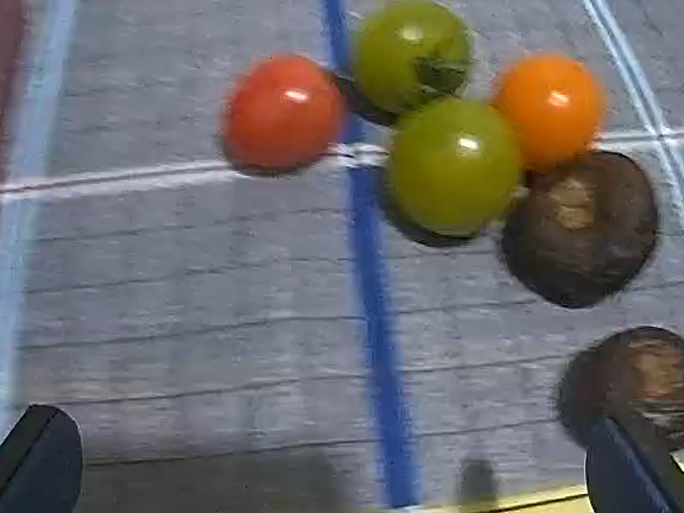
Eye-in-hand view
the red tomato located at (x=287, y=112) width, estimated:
3.7 cm
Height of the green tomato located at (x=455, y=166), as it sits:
3.3 cm
